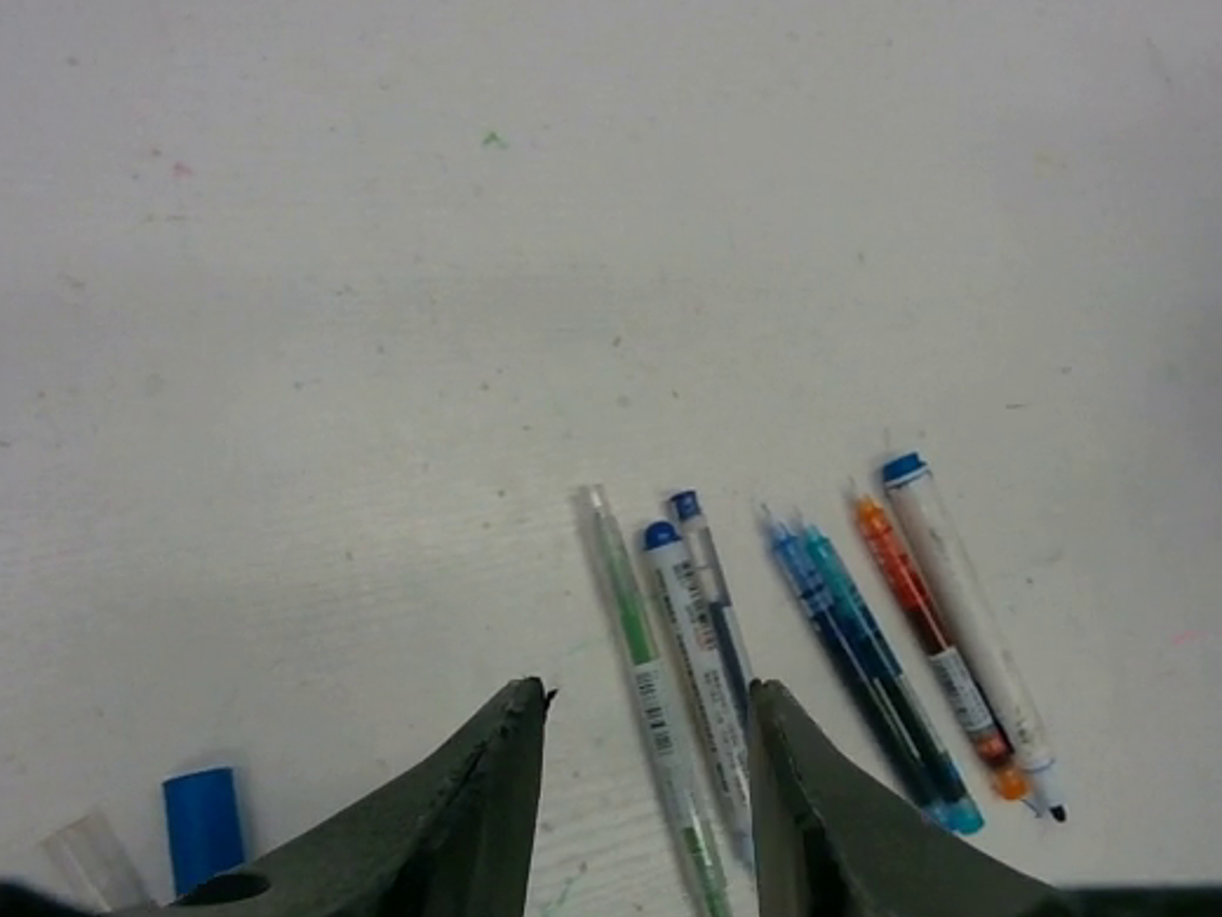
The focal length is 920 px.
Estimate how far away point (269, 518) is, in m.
0.23
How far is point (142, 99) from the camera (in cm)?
23.2
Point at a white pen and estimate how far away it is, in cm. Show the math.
Pixel: (927, 530)
Edges: (897, 459), (1060, 819)
Size in the image = sqrt((1060 - 897)^2 + (819 - 459)^2) = 395 px
True size: about 13.9 cm
Distance = focal length * true size / size in the image = 920 * 13.9 / 395 = 32.4 cm
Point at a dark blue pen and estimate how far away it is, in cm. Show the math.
Pixel: (861, 628)
Edges: (805, 529), (973, 831)
Size in the image = sqrt((973 - 805)^2 + (831 - 529)^2) = 346 px
True size: about 11.3 cm
Distance = focal length * true size / size in the image = 920 * 11.3 / 346 = 30.0 cm
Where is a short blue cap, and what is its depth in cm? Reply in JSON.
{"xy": [908, 466], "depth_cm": 30.8}
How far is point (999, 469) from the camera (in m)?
0.33
